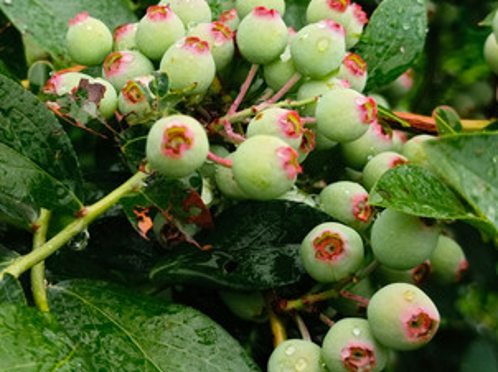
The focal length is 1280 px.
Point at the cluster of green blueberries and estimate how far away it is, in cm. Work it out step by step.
Pixel: (292, 132)
Edge pixels: (84, 13), (460, 275)
Size in the image = √((460 - 84)² + (275 - 13)²) = 458 px
True size ≈ 8.2 cm
Distance from the camera = focal length × true size / size in the image = 1280 × 8.2 / 458 = 22.9 cm
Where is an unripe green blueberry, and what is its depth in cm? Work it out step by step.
Pixel: (403, 316)
Edge pixels: (371, 300), (434, 334)
Size in the image = √((434 - 371)² + (334 - 300)²) = 72 px
True size ≈ 1.2 cm
Distance from the camera = focal length × true size / size in the image = 1280 × 1.2 / 72 = 21.3 cm
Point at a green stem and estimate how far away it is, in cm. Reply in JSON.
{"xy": [73, 227], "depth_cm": 22.9}
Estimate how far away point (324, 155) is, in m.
0.24
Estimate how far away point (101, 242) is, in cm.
25.5
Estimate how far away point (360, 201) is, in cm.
22.9
